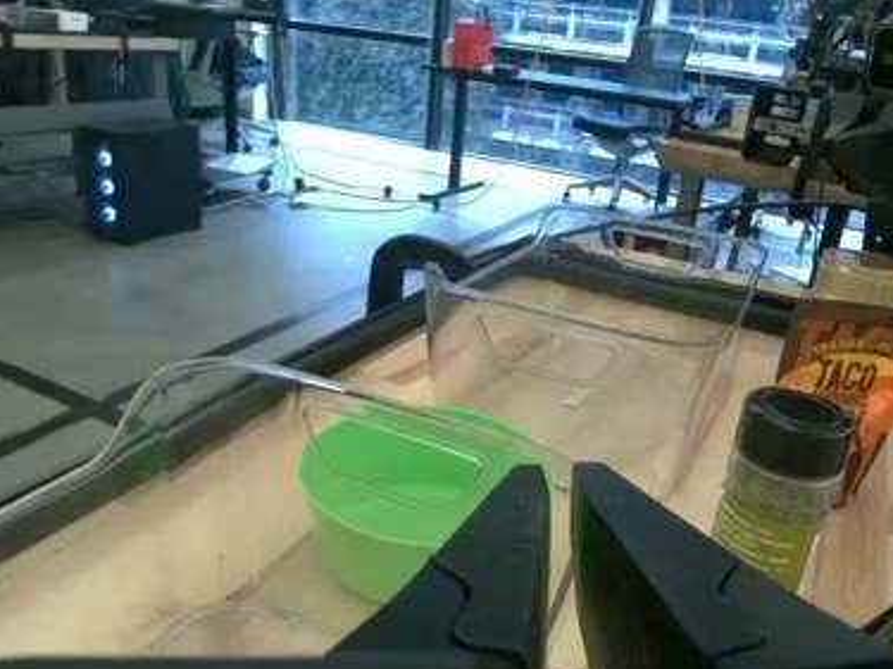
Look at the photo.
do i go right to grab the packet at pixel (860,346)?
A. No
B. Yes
B
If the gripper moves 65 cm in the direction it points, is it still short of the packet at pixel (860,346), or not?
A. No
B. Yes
A
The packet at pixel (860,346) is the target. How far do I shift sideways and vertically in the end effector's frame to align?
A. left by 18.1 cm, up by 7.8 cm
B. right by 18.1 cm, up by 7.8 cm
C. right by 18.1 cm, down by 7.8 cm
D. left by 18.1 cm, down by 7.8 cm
C
